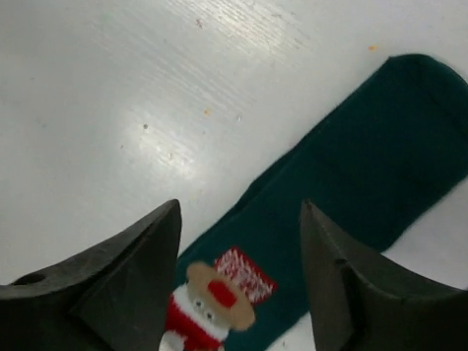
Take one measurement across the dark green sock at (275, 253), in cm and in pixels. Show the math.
Real span ≈ 25.8 cm
Opposite edges: (173, 345), (466, 84)
Apparent span = √((466 − 173)² + (345 − 84)²) = 392 px
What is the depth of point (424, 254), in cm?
24.2
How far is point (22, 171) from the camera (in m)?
0.274
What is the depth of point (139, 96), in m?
0.252
